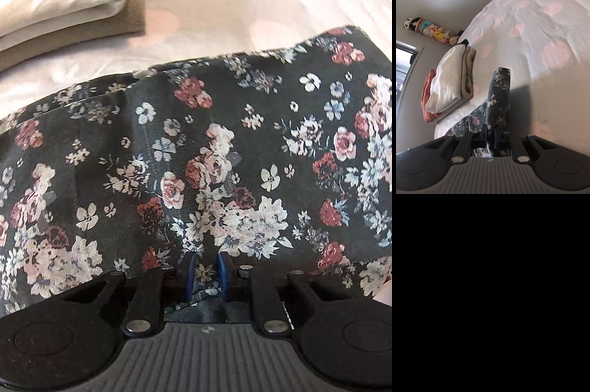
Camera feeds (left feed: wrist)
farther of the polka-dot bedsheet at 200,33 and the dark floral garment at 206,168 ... The polka-dot bedsheet
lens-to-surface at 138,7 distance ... 17.3 centimetres
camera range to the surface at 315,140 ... 16.9 centimetres
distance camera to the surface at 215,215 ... 16.2 centimetres
